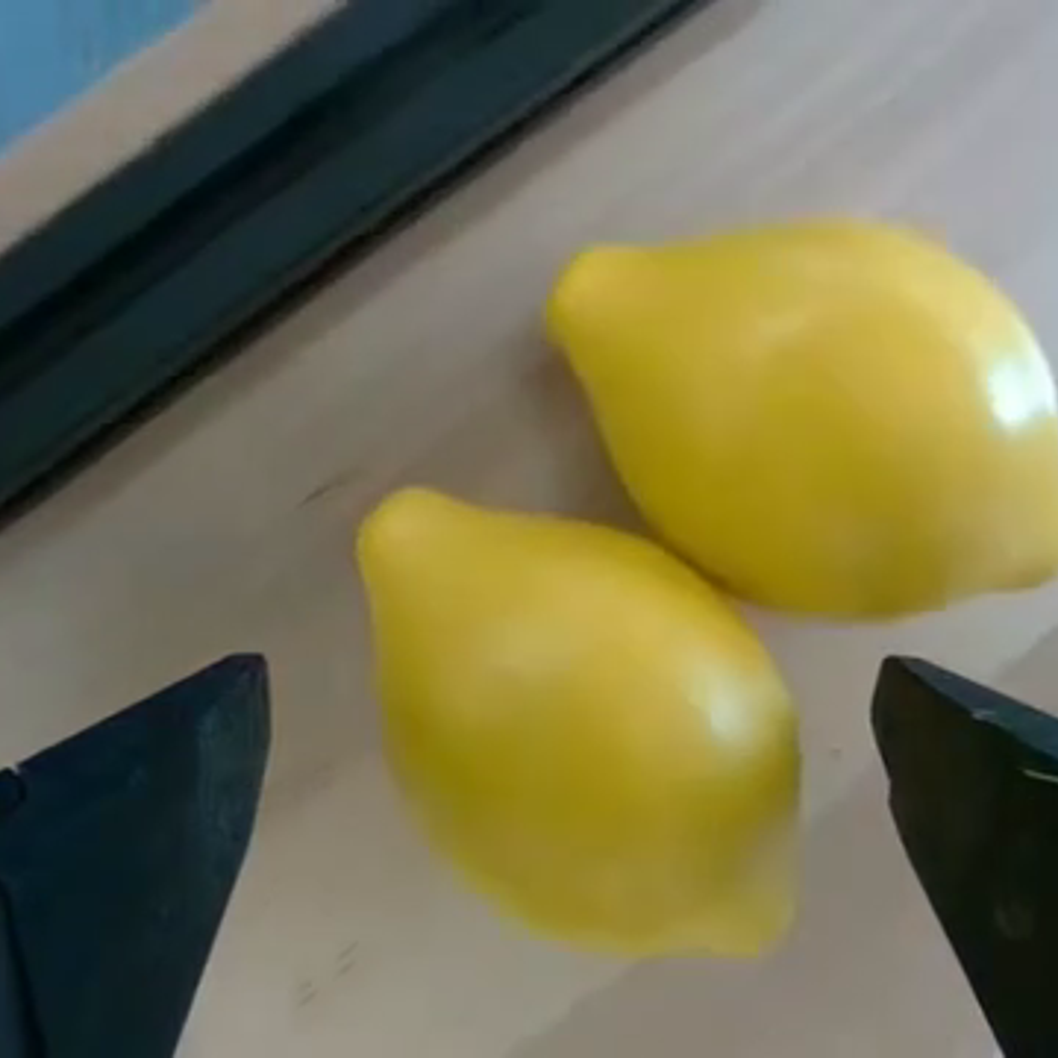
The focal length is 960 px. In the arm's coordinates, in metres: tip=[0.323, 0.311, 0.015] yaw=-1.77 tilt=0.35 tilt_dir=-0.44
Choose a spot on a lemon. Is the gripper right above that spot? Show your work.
Lemon: at (589, 709)
Going straight down, the gripper lands at: (572, 704)
Error right in the image ≈ -0.001 m
Error up in the image ≈ 0.002 m
Image right, in the arm's axes = (cos(yaw), sin(yaw)) = (cos(-1.77), sin(-1.77)) = (-0.198, -0.980)
Image up, in the arm's axes = (-sin(yaw), cos(yaw)) = (0.980, -0.198)
Move = error right × image right + error up × image up = -0.001 × (-0.198, -0.980) + 0.002 × (0.980, -0.198) = (0.002, 0.001) m
Goal = tip + move = (0.323, 0.311) + (0.002, 0.001) = (0.325, 0.312) m
Length of the move = √(0.002² + 0.001²) = 0.002 m
Lined up (within 0.02 m)? 0.002 < 0.02, so yes
